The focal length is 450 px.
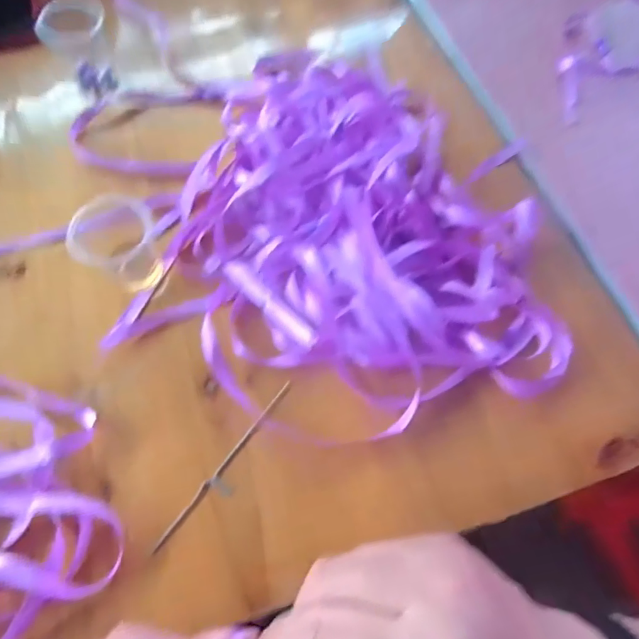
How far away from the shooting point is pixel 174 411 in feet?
0.943

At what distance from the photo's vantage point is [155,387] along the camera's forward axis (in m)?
0.293

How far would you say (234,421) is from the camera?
11.21 inches

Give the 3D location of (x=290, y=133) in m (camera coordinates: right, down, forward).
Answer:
(-0.022, -0.139, 0.337)

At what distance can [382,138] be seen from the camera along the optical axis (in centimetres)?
34.4

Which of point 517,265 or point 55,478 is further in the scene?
point 517,265

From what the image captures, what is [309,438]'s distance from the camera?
0.281 metres

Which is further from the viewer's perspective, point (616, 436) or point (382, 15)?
point (382, 15)

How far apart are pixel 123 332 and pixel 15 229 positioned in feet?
0.439

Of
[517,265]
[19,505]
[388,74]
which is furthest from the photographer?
[388,74]

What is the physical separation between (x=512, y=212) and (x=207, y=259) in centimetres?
22.3

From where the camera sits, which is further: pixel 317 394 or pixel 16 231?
pixel 16 231

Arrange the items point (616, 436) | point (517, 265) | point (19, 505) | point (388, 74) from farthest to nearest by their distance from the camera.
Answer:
1. point (388, 74)
2. point (517, 265)
3. point (616, 436)
4. point (19, 505)

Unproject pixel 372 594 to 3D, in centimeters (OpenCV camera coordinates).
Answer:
(1.7, 9.0, 14.8)

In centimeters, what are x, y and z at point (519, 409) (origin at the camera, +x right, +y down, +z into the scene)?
(13.0, 5.9, 29.3)

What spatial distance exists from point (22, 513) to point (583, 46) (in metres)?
0.609

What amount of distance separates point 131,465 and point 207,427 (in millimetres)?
49

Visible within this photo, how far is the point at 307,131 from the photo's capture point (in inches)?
13.44

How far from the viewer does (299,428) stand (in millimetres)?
283

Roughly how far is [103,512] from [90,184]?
25.3cm

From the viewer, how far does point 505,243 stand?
1.063 feet

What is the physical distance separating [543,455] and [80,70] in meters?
0.482

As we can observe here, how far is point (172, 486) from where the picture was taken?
0.267 m
